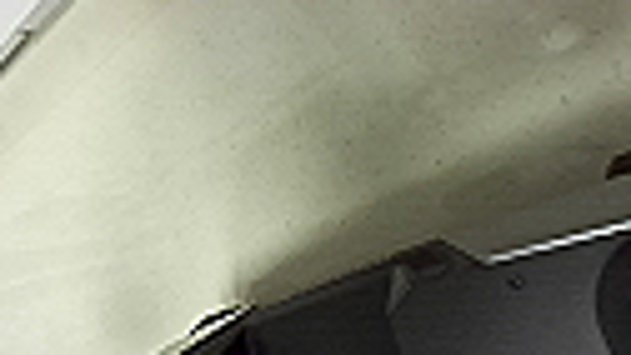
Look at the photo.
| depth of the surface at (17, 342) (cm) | 114.7 |
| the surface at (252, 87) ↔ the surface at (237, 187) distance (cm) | 16.1 |
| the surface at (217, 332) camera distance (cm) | 46.7 |
